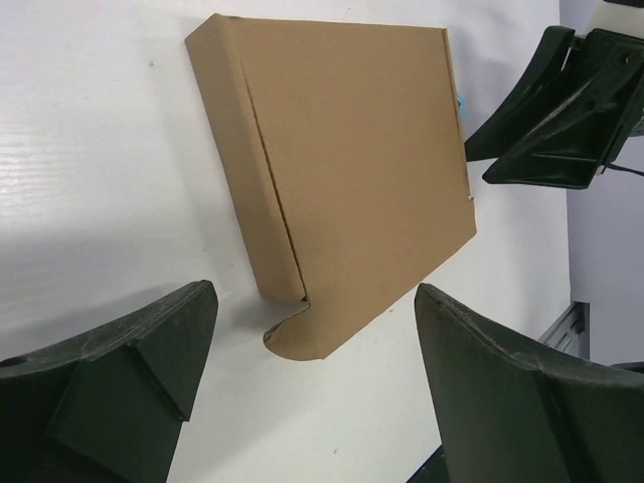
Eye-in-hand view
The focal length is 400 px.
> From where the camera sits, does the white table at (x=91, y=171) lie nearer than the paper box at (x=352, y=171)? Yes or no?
yes
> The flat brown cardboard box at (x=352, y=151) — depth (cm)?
21.7
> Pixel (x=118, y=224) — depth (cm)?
16.0
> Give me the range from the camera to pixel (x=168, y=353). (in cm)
11.3
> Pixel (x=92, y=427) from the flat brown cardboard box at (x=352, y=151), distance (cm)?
17.7
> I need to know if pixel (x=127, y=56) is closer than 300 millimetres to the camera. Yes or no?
yes
